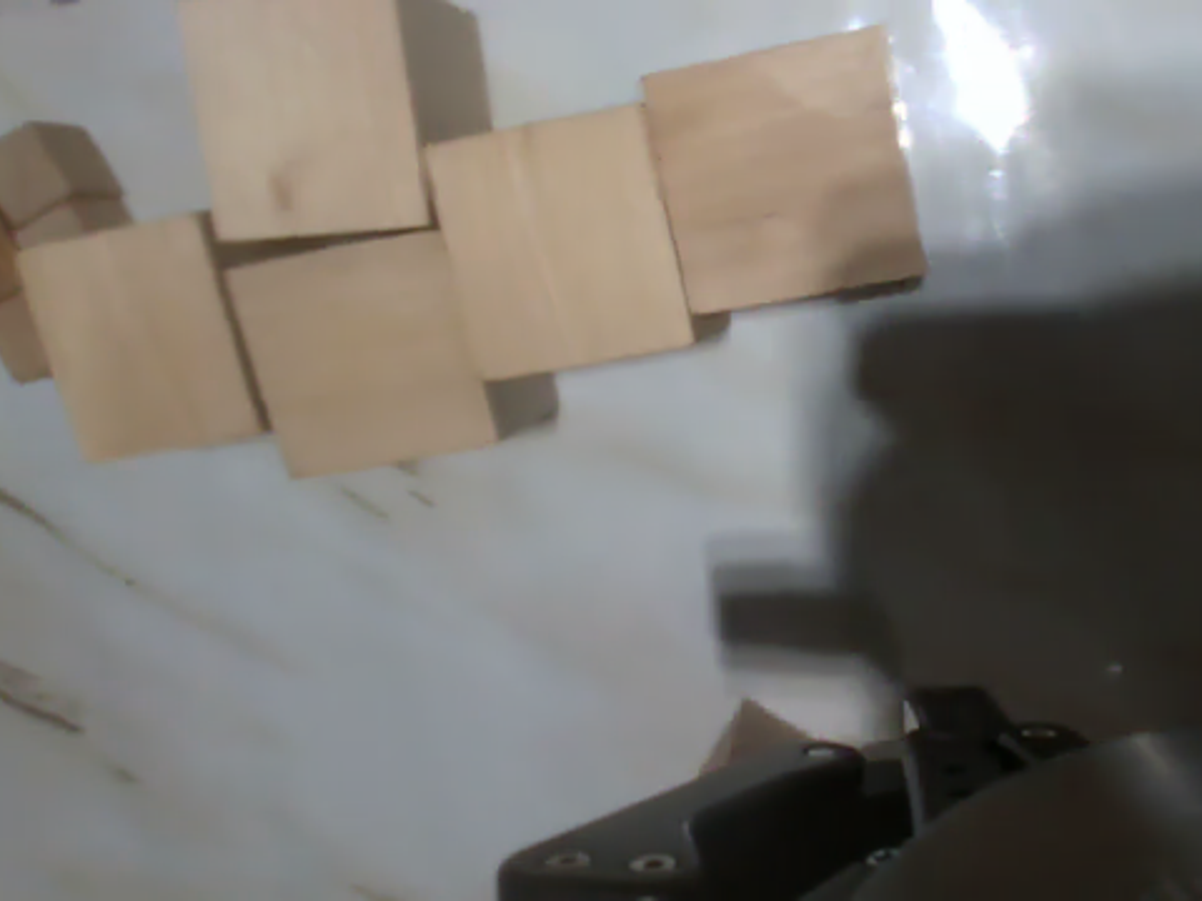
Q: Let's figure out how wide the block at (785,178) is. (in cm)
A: About 4.8 cm.
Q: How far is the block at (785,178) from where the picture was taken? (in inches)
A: About 8.9 in.
